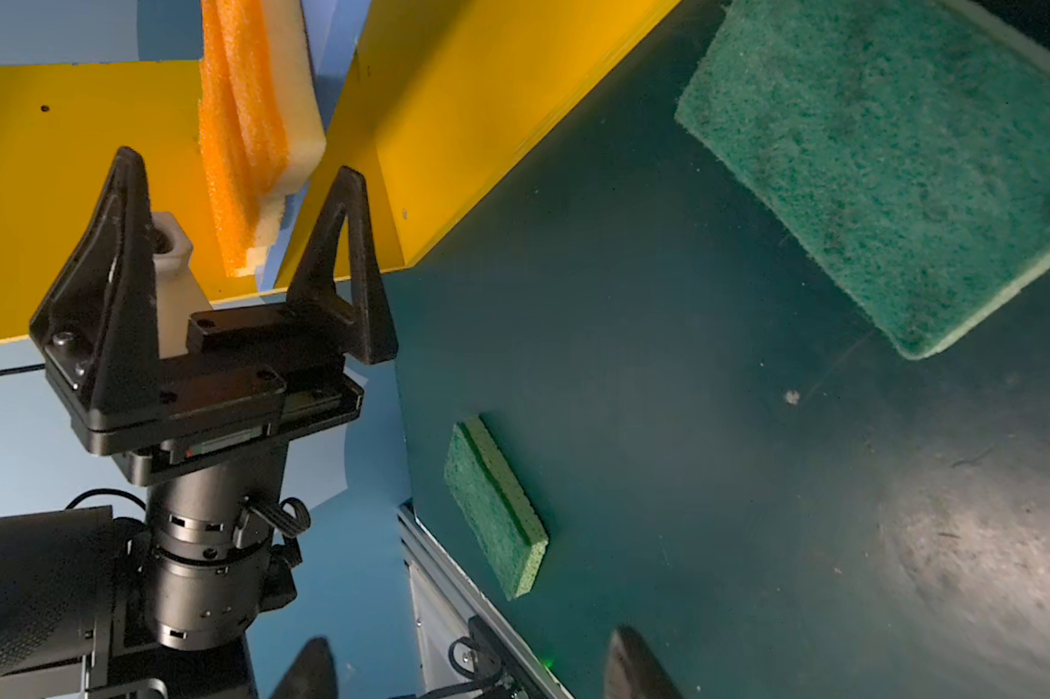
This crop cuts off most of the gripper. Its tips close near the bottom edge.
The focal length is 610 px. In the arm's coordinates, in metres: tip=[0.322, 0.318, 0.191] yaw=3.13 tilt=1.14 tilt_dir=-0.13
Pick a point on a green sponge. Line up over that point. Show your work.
Green sponge: pixel (933, 152)
Going straight down, the gripper lands at: (1041, 405)
Gap right in the picture ~ -0.030 m
Gap up in the picture ~ 0.062 m
Picture right, in the arm's axes = (cos(yaw), sin(yaw)) = (cos(3.13), sin(3.13)) = (-1.000, 0.012)
Picture up, in the arm's axes = (-sin(yaw), cos(yaw)) = (-0.012, -1.000)
Move = gap right * picture right + gap up * picture up = -0.030 * (-1.000, 0.012) + 0.062 * (-0.012, -1.000) = (0.029, -0.062) m
Goal = tip + move = (0.322, 0.318) + (0.029, -0.062) = (0.351, 0.256) m
Distance to move = sqrt(0.029**2 + (-0.062)**2) = 0.068 m
Already lined up (within 0.02 m)? 0.068 >= 0.02, so no
